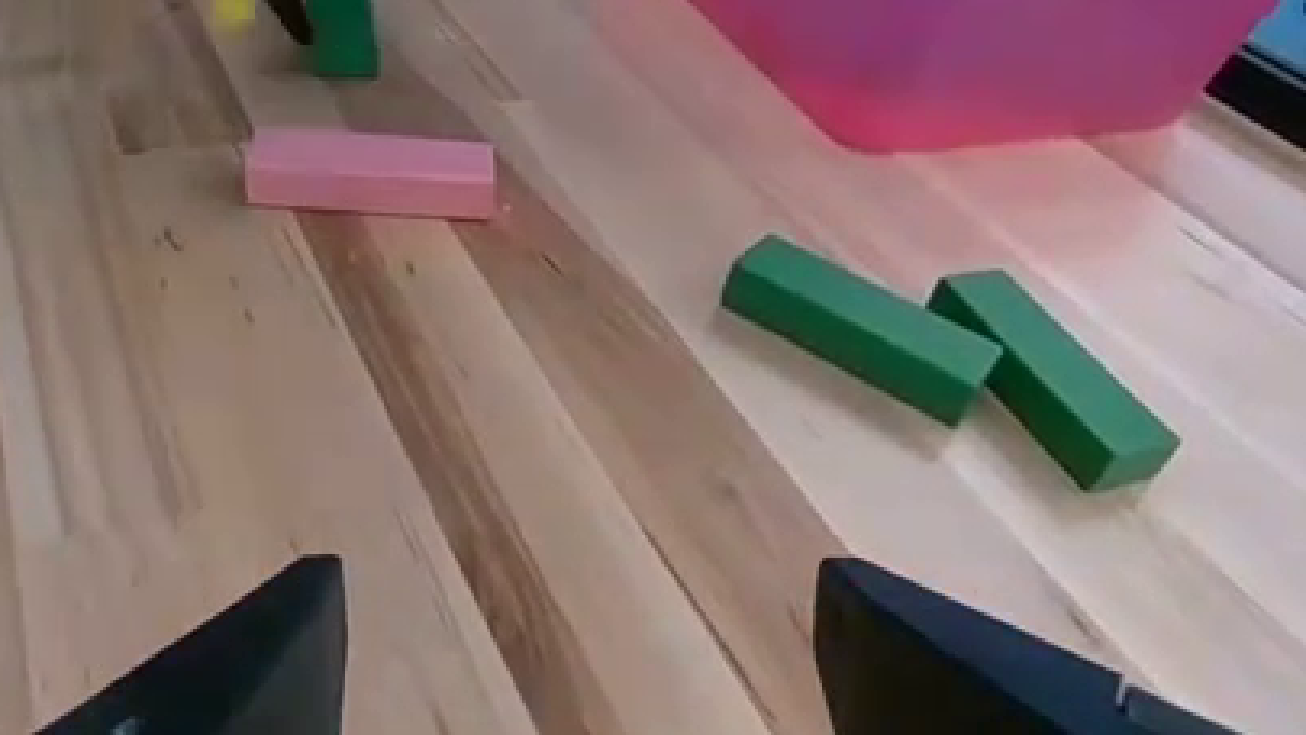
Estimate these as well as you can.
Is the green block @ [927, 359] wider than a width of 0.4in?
yes

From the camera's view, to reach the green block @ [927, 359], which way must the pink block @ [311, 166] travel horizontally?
right

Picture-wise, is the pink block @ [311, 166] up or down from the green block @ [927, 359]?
up

